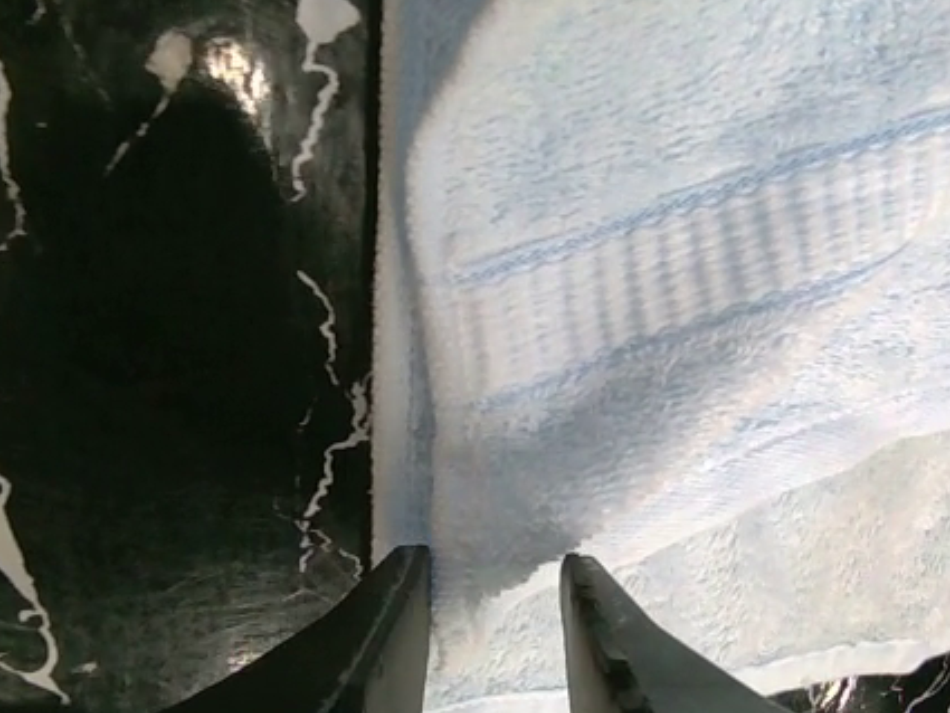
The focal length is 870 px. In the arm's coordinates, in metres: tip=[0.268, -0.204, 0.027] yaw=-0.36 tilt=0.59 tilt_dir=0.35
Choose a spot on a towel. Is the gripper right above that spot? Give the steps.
Towel: pixel (799, 291)
Spot straight below the gripper: (461, 539)
Error right in the image: about 0.066 m
Error up in the image: about 0.040 m
Image right, in the arm's axes = (cos(yaw), sin(yaw)) = (cos(-0.36), sin(-0.36)) = (0.936, -0.352)
Image up, in the arm's axes = (-sin(yaw), cos(yaw)) = (0.352, 0.936)
Move = error right * image right + error up * image up = 0.066 * (0.936, -0.352) + 0.040 * (0.352, 0.936) = (0.076, 0.014) m
New position = tip + move = (0.268, -0.204) + (0.076, 0.014) = (0.344, -0.190) m
Distance to move = sqrt(0.076^2 + 0.014^2) = 0.077 m
Lined up (within 0.02 m)? 0.077 >= 0.02, so no
